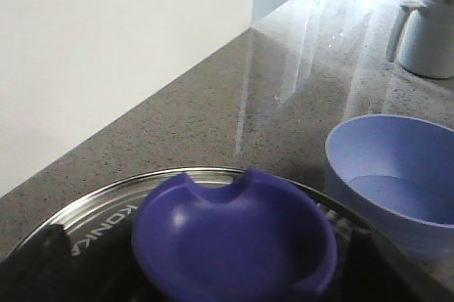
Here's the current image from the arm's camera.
Along the approach vector, what's the offset from the TCP to the bowl near (433, 190)? Measure in cm. Answer in JSON. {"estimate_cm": 31}
So is the bowl near (433, 190) left of the fingers, or right of them? Answer in JSON. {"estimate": "right"}
